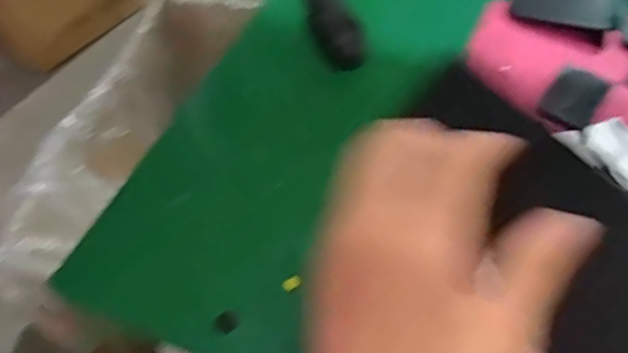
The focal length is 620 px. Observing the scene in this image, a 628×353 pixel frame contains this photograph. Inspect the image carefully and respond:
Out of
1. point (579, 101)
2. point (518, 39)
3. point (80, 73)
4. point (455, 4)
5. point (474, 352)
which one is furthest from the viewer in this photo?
point (80, 73)

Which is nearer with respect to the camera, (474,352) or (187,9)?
(474,352)

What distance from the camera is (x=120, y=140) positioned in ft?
3.117

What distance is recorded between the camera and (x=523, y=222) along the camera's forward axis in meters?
0.236

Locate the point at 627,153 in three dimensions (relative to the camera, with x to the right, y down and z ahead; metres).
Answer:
(0.190, -0.014, 0.369)

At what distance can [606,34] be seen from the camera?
1.430 feet

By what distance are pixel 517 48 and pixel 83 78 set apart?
1.163m

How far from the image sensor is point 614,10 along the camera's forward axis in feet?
1.514

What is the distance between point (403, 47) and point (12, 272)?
548 mm

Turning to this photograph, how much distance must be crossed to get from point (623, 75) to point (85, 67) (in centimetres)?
122.9

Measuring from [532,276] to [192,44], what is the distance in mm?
916

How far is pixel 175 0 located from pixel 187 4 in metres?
0.052

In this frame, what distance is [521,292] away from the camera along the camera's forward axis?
224 millimetres

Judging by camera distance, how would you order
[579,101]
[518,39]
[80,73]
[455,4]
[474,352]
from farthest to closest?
[80,73]
[455,4]
[518,39]
[579,101]
[474,352]

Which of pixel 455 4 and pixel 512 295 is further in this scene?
pixel 455 4

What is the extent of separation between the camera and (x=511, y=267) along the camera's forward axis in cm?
22.7

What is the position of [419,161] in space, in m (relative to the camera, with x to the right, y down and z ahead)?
(0.040, -0.006, 0.233)

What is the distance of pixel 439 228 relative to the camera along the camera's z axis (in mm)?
221

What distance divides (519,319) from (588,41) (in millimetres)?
286

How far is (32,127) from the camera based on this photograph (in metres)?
1.347

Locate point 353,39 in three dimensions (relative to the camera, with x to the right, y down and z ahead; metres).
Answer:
(0.028, -0.097, 0.436)

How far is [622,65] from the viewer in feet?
1.368
